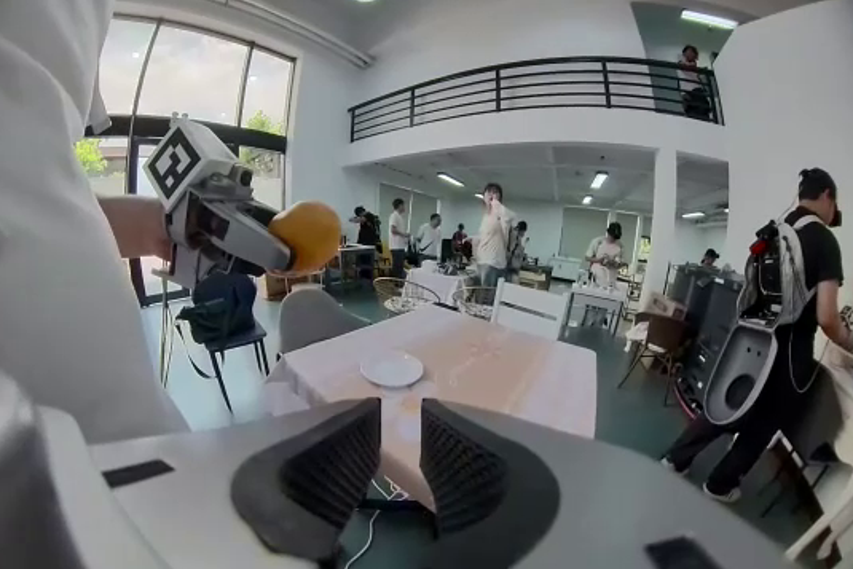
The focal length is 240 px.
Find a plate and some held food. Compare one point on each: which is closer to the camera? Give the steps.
Plate: pixel (393, 368), depth ≈ 58.5 cm
Held food: pixel (308, 235), depth ≈ 20.7 cm
Depths: 20.7 < 58.5
Closer to the camera: held food
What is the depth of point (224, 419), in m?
1.169
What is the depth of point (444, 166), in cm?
496.5
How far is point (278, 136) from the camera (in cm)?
380.0
